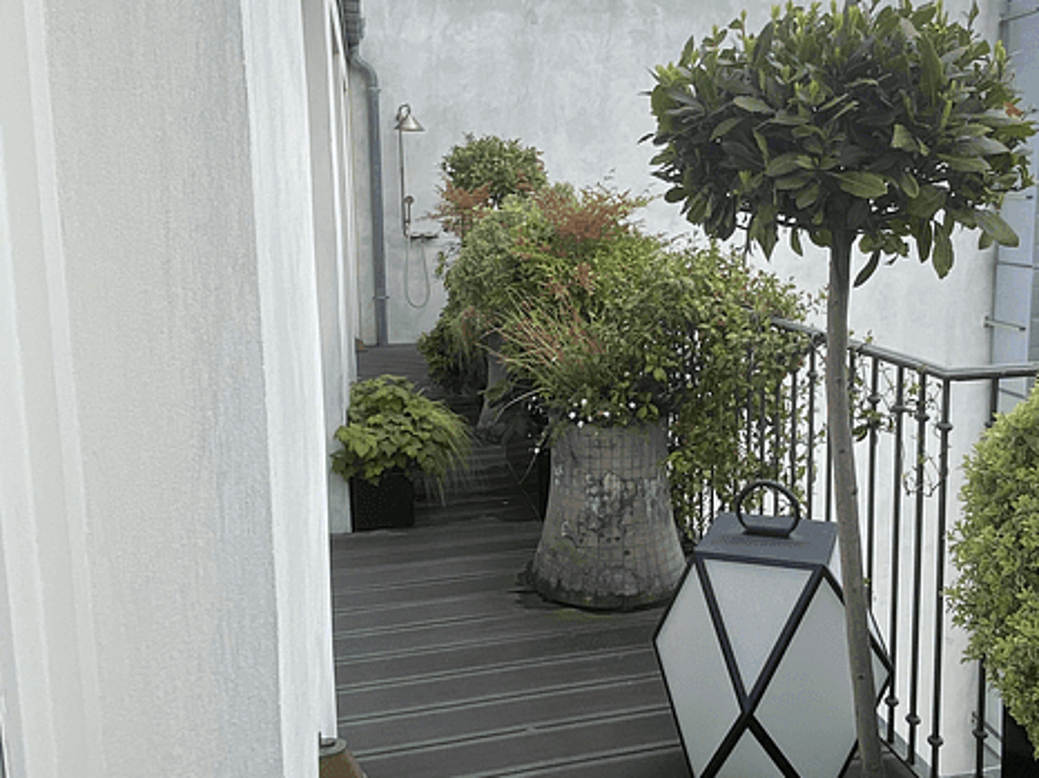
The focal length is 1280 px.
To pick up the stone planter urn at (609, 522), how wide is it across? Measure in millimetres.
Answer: 512
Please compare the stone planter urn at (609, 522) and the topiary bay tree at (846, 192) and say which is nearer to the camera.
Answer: topiary bay tree
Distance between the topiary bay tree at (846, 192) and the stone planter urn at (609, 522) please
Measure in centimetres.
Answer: 205.0
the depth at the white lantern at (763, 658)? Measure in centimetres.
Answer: 246.0
